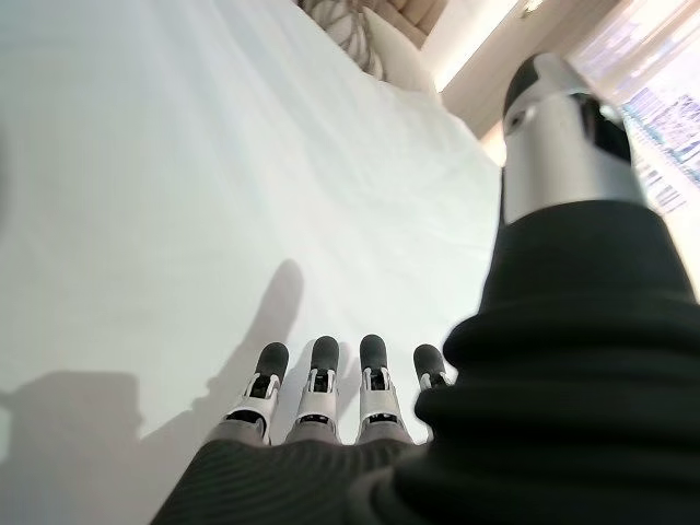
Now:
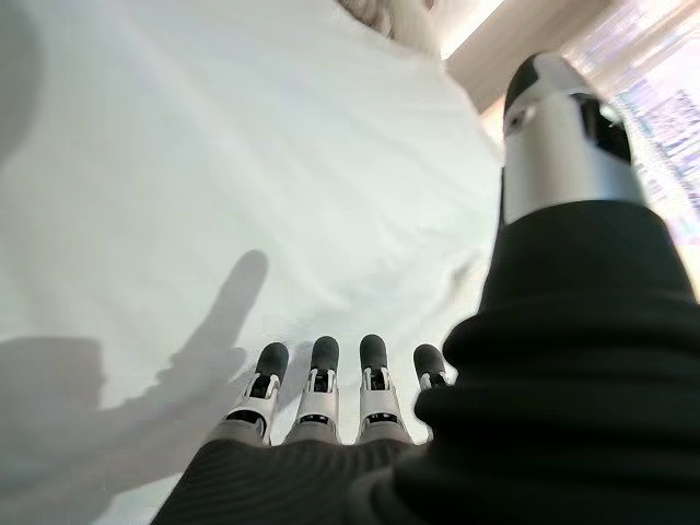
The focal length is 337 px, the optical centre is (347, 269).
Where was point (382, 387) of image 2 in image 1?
on the gripper
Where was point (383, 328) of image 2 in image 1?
hidden
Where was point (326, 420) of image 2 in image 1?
on the gripper
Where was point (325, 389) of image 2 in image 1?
on the gripper
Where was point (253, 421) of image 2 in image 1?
on the gripper
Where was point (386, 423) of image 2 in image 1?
on the gripper
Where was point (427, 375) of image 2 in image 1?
on the gripper
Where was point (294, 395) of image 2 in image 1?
hidden
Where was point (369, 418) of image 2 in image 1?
on the gripper
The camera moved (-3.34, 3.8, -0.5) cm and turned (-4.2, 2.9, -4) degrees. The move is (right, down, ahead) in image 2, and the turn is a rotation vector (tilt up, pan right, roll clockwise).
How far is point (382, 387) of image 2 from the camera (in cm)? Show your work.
In image 1: it moves with the camera, so can't triangulate
Depth ≈ 12.6 cm
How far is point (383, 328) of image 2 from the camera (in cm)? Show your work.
In image 1: hidden, so can't triangulate
Depth ≈ 25.1 cm
